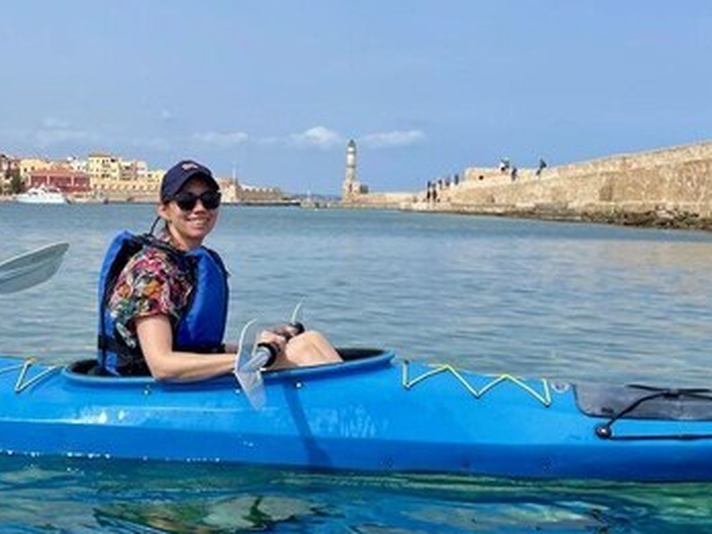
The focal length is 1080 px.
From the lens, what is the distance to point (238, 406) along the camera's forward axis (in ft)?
18.5

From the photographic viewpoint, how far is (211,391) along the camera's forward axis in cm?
569

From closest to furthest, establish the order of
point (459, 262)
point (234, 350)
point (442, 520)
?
point (442, 520), point (234, 350), point (459, 262)

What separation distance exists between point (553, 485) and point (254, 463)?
153cm

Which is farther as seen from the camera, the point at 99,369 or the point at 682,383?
the point at 682,383

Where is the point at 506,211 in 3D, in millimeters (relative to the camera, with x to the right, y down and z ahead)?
(10282, -3845, 77971)

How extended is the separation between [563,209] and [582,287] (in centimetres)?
4527

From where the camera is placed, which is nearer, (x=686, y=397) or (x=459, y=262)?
(x=686, y=397)

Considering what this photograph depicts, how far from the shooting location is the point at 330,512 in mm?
5180

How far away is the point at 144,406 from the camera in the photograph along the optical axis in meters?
5.66

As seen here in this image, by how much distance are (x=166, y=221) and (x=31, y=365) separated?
1323 mm

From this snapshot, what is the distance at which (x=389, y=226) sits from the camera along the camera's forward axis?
61676 millimetres

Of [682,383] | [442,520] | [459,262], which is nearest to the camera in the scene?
[442,520]

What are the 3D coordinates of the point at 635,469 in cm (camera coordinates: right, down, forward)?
(138, 102, 569)

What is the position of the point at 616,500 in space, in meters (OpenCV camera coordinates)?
(1.27, 1.15, 5.60)

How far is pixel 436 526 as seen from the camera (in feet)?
16.6

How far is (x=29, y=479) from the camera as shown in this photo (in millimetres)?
5376

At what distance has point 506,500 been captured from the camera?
551cm

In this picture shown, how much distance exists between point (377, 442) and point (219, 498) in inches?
35.3

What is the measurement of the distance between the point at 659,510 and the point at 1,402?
135 inches

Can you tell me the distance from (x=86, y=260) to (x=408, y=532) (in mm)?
21271

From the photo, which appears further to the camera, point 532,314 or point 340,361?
point 532,314

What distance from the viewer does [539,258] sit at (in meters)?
27.4
